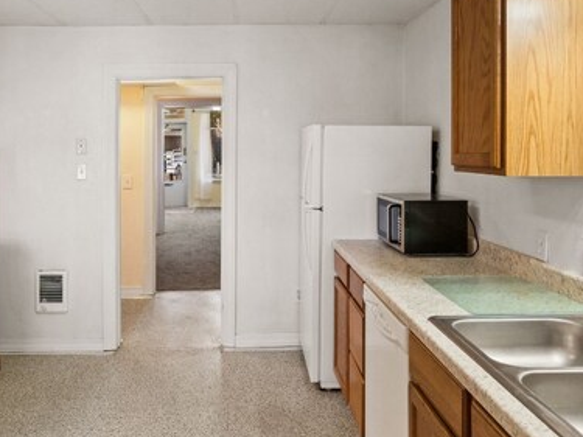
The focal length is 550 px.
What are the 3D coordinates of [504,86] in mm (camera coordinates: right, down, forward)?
(715, -447, 1896)

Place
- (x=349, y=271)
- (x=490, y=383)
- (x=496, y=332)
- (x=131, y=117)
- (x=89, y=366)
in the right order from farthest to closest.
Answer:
(x=131, y=117), (x=89, y=366), (x=349, y=271), (x=496, y=332), (x=490, y=383)

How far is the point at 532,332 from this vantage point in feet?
5.71

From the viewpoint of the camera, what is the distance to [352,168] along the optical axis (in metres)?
3.26

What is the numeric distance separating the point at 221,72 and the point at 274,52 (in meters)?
0.41

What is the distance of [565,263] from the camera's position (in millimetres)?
2160

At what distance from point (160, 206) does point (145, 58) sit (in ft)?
14.7

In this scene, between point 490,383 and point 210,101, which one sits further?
point 210,101

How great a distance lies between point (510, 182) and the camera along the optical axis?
258 centimetres

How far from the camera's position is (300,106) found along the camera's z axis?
13.1 ft

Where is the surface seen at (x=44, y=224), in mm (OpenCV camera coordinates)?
(-1804, 45, 3917)

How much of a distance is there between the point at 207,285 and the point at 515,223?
4.24 m

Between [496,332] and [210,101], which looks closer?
[496,332]

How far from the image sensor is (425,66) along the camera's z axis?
11.9 ft

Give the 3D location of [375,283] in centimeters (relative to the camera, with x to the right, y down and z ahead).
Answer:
(33, 26, 222)

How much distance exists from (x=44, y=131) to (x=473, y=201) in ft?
9.64

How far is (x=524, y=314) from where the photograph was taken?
177 cm

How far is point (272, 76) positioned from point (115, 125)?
47.1 inches

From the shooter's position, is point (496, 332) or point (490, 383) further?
point (496, 332)

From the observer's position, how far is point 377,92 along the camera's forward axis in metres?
4.04

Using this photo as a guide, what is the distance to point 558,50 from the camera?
1.91 meters

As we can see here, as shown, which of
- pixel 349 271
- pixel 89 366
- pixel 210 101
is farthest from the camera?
pixel 210 101

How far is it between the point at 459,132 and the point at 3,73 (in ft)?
10.5
